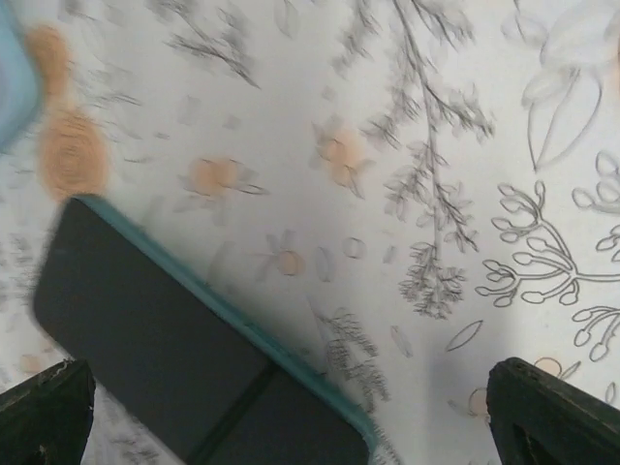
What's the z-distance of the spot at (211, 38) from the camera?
13.7 centimeters
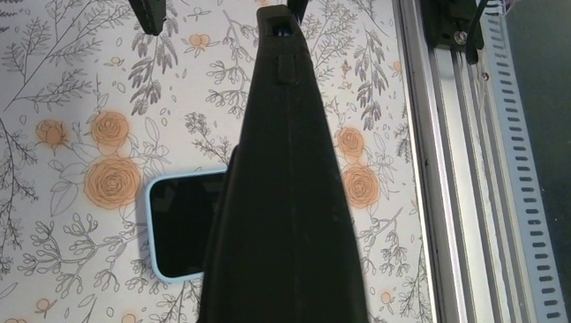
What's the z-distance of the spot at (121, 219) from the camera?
27.2 centimeters
